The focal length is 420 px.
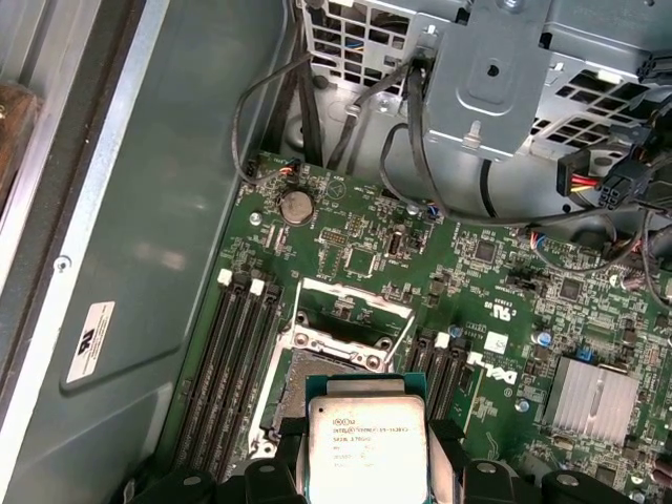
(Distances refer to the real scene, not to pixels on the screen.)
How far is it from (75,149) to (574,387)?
276 mm

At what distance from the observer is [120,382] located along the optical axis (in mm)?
190

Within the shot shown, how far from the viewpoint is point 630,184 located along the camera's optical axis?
0.178 metres

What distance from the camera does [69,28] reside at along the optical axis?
0.302 m

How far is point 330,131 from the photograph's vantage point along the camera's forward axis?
0.939ft

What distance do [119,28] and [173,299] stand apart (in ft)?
0.455

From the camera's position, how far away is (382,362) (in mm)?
255

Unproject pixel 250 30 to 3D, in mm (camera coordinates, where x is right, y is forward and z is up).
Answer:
(-45, 214, 118)

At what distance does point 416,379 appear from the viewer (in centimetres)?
15.5

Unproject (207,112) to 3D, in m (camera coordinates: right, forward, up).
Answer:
(-0.061, 0.195, 0.068)

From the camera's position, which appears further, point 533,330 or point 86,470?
point 533,330

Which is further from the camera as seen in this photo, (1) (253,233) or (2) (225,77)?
(1) (253,233)

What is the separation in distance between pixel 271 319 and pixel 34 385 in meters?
0.151

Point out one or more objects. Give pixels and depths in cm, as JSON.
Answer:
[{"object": "cpu cover", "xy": [338, 291], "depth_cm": 26.4}]

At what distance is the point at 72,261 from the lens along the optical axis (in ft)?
0.388

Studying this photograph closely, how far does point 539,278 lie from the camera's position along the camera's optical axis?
260mm

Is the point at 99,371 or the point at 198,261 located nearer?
the point at 99,371

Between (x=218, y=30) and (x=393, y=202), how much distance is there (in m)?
0.139
